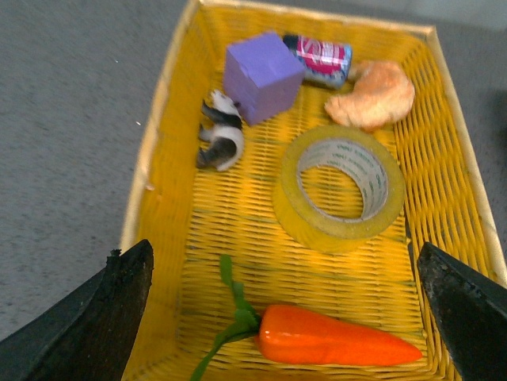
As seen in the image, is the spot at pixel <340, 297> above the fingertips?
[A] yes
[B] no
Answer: B
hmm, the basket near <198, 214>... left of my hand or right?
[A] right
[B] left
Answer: B
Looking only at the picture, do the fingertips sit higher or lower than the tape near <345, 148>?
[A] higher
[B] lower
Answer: B
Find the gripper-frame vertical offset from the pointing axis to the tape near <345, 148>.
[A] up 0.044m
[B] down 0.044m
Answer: B
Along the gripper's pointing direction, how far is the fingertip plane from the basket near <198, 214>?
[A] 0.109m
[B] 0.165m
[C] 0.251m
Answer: B
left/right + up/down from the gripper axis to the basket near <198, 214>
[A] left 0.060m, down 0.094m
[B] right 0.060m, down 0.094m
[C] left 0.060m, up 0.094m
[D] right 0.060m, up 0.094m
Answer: A
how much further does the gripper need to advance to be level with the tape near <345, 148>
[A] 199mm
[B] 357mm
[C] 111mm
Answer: A
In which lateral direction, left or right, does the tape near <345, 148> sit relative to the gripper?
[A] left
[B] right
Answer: B
